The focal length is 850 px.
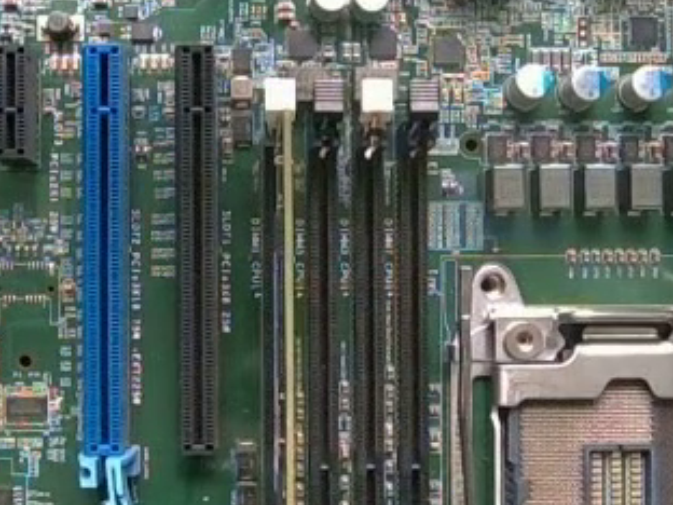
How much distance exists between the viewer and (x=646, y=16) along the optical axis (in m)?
0.209

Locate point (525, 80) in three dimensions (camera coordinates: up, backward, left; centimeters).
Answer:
(3.8, -19.7, -4.2)

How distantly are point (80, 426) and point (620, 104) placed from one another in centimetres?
14.5

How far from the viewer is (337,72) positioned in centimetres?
19.9

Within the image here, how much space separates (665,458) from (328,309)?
84 millimetres

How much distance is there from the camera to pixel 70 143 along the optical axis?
0.631 ft

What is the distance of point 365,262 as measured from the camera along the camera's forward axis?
0.196 meters

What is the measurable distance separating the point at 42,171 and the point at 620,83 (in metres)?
0.135

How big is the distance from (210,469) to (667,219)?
12.1 cm

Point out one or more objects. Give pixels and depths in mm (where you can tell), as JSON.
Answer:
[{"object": "ram", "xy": [292, 365]}, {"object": "empty processor socket", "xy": [617, 484], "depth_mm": 200}]

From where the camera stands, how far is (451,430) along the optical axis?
197mm

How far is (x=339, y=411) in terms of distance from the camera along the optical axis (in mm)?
194

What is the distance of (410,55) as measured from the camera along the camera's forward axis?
20.3 cm

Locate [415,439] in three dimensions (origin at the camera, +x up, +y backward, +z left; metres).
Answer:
(-0.043, -0.195, -0.018)

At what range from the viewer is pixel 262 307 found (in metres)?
0.195
